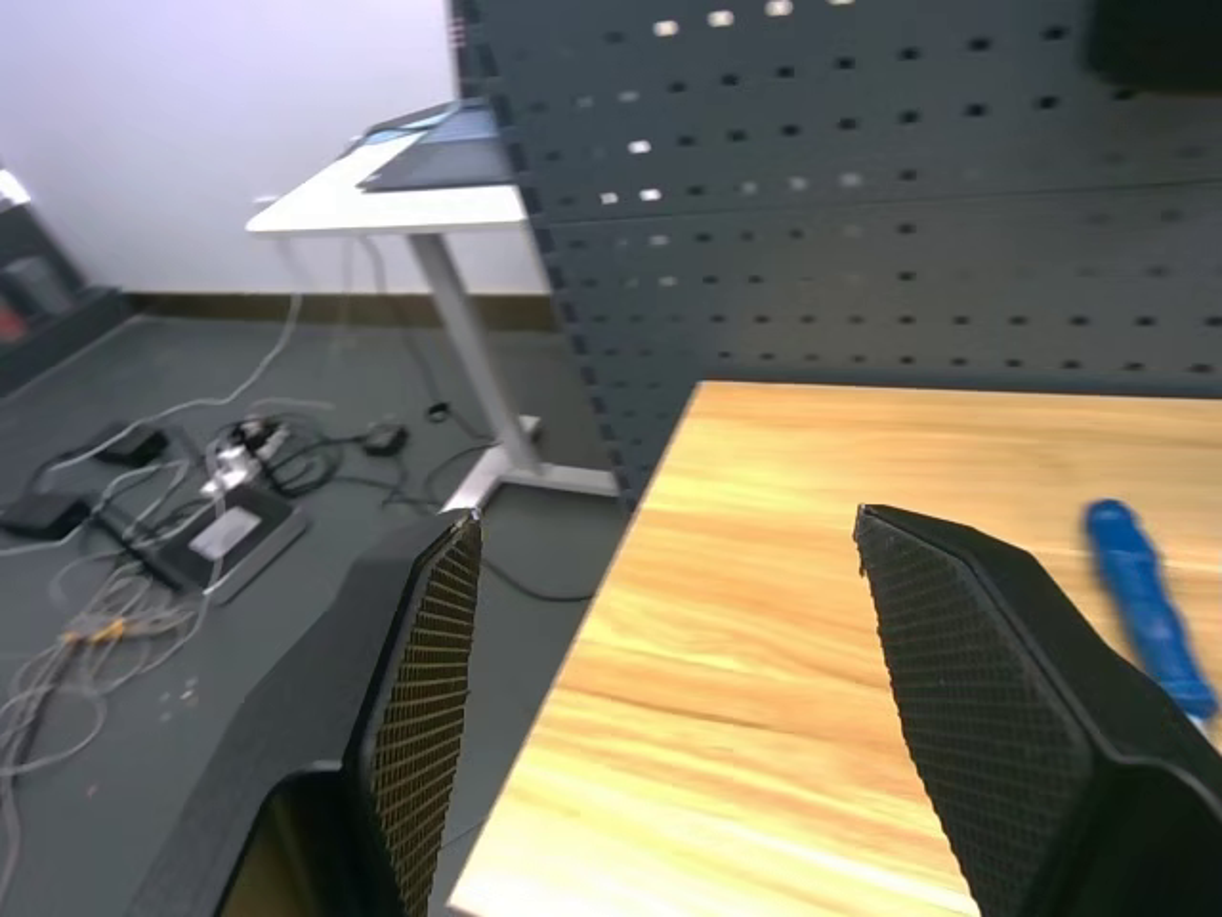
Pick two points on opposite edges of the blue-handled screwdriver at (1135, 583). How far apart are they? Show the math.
Real span ≈ 10.2 cm
Opposite edges: (1094, 500), (1207, 728)
Span in pixels = √((1207 − 1094)² + (728 − 500)²) = 254 px
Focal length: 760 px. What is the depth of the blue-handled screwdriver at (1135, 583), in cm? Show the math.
Distance = focal length × real span / span in pixels = 760 × 10.2 / 254 = 30.5 cm
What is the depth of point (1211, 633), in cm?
28.9
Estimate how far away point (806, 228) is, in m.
0.416
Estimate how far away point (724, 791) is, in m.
0.291
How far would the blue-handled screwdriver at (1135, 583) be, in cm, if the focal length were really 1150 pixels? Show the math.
Distance = focal length × real span / span in pixels = 1150 × 10.2 / 254 = 46.2 cm
